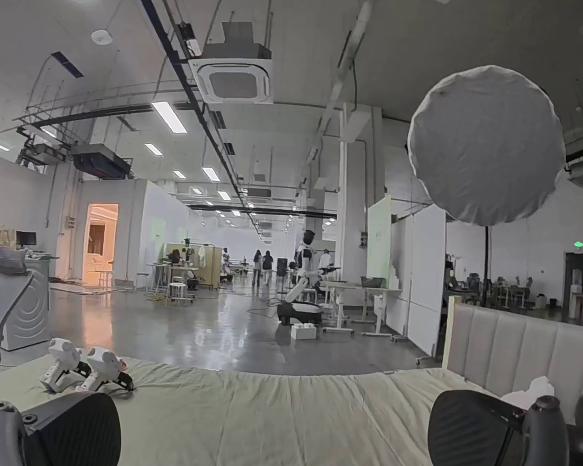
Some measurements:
**Check: point (225, 191) nearer than 4 m to camera?**
no

**Distance, point (225, 191) to point (439, 73)? No need to be exact. Tell me briefly.**
About 6.4 m.

**Seen from the camera, which is farther off, the point at (484, 143) or the pale green sheet at (288, 440)? Answer in a sentence.**
My answer is the point at (484, 143).

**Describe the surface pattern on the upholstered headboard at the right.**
Vertical padded panels with seams

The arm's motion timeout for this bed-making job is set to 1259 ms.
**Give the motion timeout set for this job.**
1259 ms

**What distance is point (173, 110) from the camera at? No need to be exact. Answer in a sentence.**
The depth is 4.1 m.

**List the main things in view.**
A bed with a pale sheet, two white handheld devices, a padded headboard, a large round grey disc on a stand, desks, partitions, a few people, ceiling lights and an air conditioning unit are in view.

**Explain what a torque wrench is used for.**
A torque wrench is used to tighten bolts or nuts to a specific torque.

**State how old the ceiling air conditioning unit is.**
Can't tell its age from a photo

